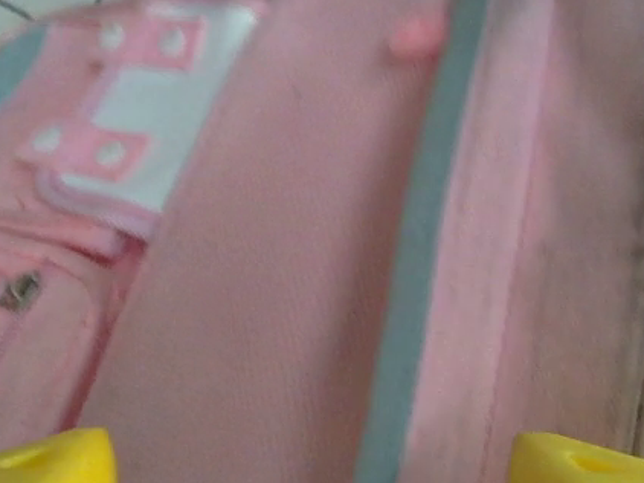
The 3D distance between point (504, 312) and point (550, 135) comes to 1.8 inches.
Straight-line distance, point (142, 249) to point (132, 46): 4.1 inches.
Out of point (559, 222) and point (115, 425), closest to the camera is point (559, 222).
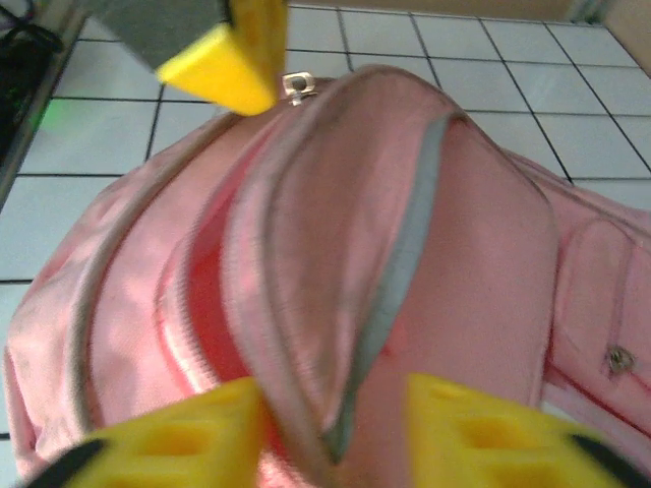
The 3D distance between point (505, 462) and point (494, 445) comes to 0.7 inches.
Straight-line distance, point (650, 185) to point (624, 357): 11.6 inches.
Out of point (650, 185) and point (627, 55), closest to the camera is point (650, 185).
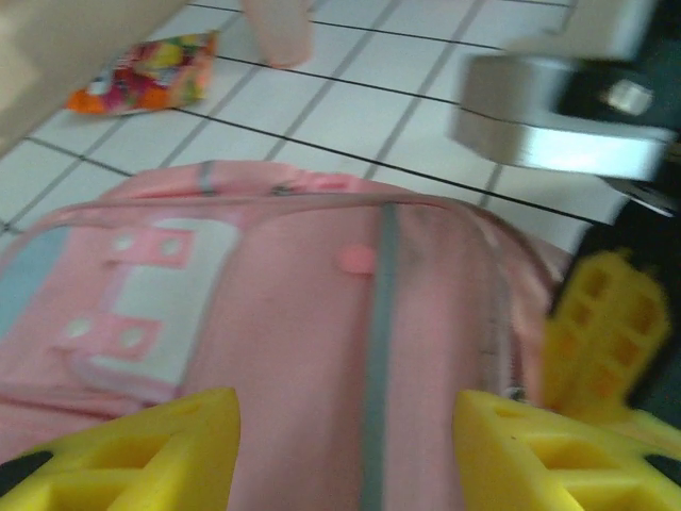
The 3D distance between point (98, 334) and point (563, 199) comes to 13.1 inches.
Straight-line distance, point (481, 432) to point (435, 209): 5.3 inches.
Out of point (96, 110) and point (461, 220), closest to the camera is point (461, 220).
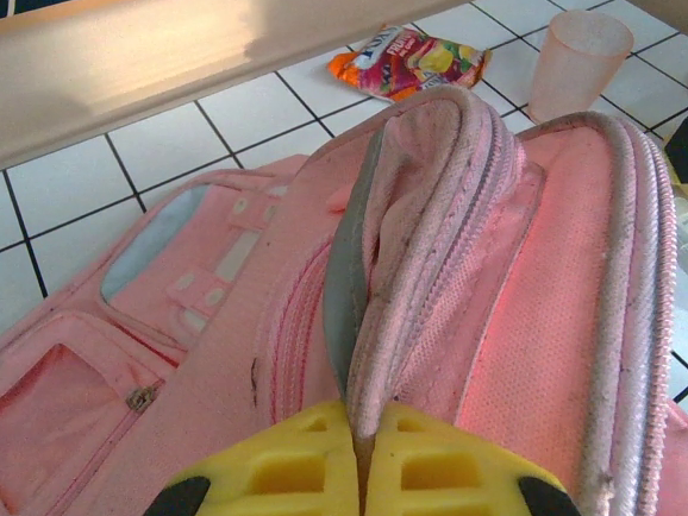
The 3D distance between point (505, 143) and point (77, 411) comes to 13.6 inches.
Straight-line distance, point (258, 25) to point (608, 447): 22.3 inches.
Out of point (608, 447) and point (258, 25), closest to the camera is point (608, 447).
